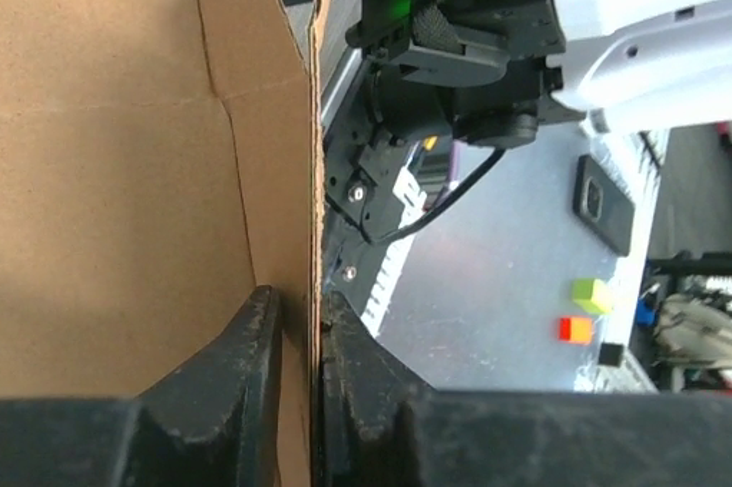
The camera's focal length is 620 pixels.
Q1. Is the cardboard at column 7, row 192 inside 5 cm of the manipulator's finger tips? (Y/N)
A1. N

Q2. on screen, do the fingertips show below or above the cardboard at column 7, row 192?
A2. below

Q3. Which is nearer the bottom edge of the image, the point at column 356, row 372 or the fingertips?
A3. the point at column 356, row 372

